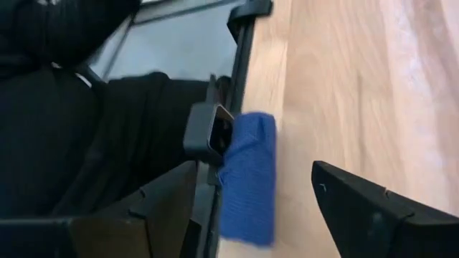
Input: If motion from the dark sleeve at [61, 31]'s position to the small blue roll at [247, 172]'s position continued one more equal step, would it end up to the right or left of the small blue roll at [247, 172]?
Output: Right
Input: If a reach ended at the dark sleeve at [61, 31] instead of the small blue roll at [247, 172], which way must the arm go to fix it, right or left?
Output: Right
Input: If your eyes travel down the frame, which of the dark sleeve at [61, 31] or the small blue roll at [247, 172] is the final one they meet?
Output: The small blue roll
